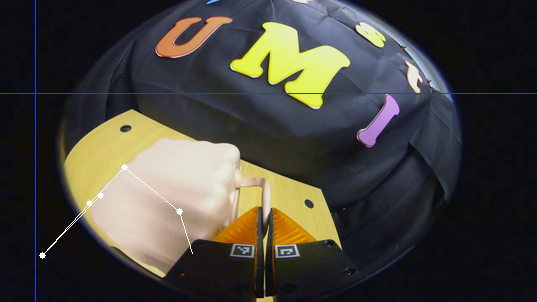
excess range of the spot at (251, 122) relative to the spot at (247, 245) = 0.36 m
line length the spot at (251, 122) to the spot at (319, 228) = 0.52 m
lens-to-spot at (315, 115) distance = 0.41 m
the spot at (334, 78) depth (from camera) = 0.33 m
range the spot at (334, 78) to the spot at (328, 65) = 0.05 m
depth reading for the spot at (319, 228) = 0.41 m
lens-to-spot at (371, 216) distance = 0.58 m
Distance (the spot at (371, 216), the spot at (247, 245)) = 0.97 m
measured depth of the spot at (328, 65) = 0.31 m
